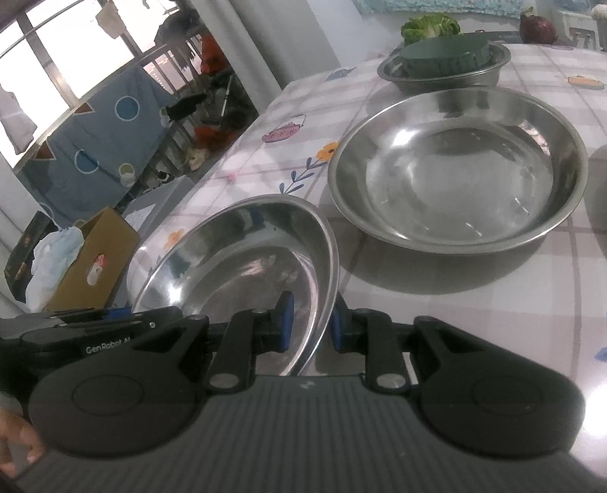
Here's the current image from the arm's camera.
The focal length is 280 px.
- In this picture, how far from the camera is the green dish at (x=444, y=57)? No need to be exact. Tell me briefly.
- I'd say 230 mm.
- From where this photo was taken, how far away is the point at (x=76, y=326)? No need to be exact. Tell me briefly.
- Roughly 127 mm from the viewpoint.
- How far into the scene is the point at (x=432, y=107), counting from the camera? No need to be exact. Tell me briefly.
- Maybe 235 mm.
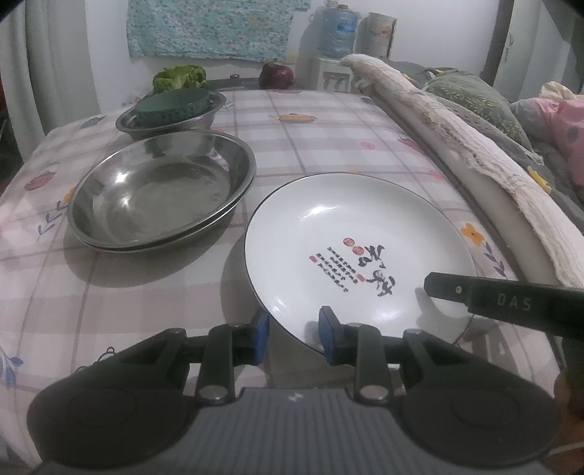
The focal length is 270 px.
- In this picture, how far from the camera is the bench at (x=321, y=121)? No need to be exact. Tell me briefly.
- I'd say 425 mm.
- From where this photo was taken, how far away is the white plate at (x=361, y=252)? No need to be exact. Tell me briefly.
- Roughly 213 mm from the viewpoint.
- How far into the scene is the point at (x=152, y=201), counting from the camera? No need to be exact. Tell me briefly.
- Maybe 257 mm.
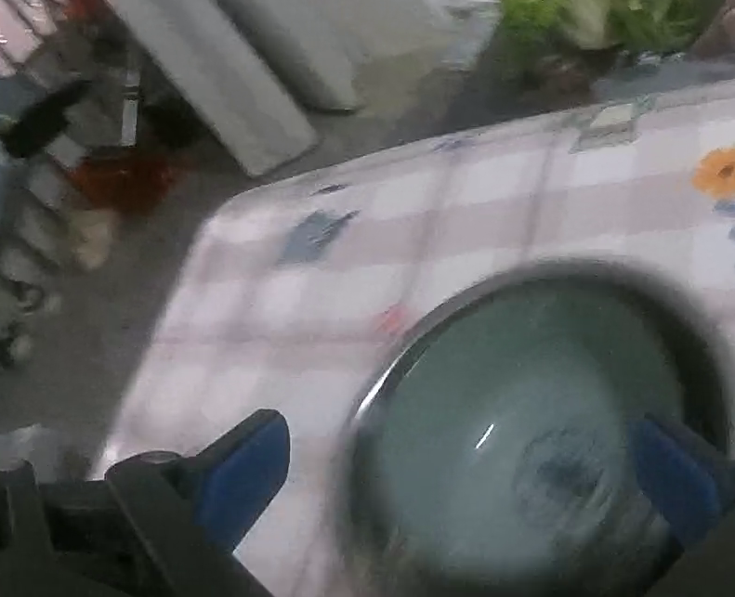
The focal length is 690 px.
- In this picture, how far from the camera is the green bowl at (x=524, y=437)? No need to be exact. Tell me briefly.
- I'd say 272 mm.
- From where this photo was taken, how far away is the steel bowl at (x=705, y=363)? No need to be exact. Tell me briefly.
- Roughly 214 mm from the viewpoint.
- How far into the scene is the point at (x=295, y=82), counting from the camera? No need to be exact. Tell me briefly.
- Maybe 1690 mm.
